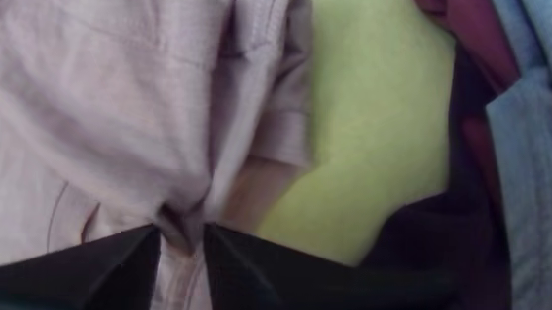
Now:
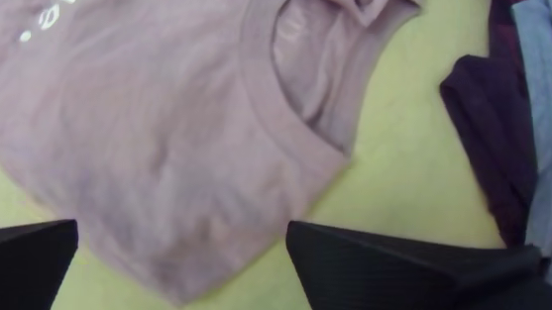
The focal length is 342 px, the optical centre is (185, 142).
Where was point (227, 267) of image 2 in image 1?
out of view
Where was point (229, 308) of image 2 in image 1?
out of view
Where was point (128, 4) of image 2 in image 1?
out of view
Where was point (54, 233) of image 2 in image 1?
on the gripper
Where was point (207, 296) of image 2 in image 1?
out of view
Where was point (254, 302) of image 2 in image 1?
out of view
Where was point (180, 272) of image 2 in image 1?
out of view
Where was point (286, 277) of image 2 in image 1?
out of view
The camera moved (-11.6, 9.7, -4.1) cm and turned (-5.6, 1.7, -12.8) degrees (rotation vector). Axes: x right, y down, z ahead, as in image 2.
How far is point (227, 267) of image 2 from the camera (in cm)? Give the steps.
Match in image 1: out of view, so can't triangulate
Depth by eye ≈ 18.5 cm
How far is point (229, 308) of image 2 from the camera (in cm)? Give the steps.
Match in image 1: out of view, so can't triangulate
Depth by eye ≈ 18.3 cm
